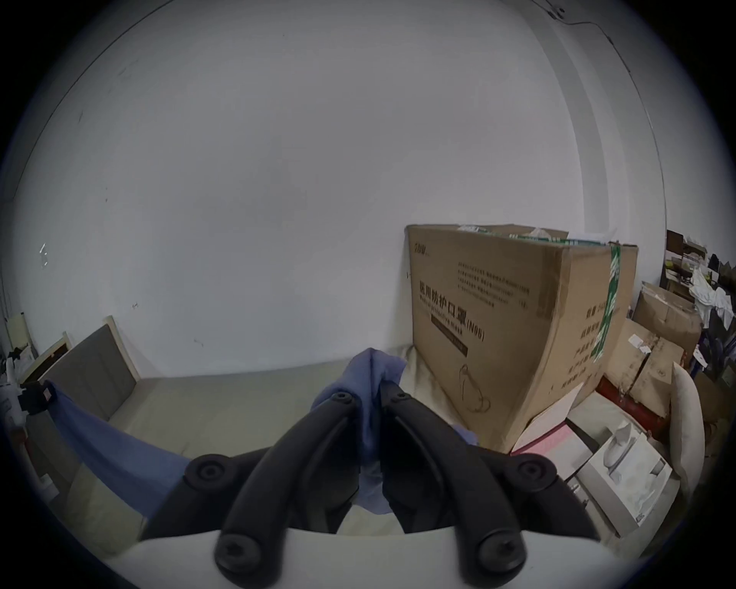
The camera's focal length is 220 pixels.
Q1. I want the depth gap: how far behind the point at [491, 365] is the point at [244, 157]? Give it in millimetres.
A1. about 170mm

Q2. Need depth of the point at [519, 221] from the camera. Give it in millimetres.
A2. about 823mm

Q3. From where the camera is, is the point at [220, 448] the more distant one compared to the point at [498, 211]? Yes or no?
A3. no

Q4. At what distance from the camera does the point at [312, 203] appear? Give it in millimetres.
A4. about 667mm

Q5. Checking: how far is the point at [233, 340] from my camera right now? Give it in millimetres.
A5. about 759mm

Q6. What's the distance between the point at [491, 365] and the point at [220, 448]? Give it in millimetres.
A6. about 757mm

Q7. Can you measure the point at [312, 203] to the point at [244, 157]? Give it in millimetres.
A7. about 304mm

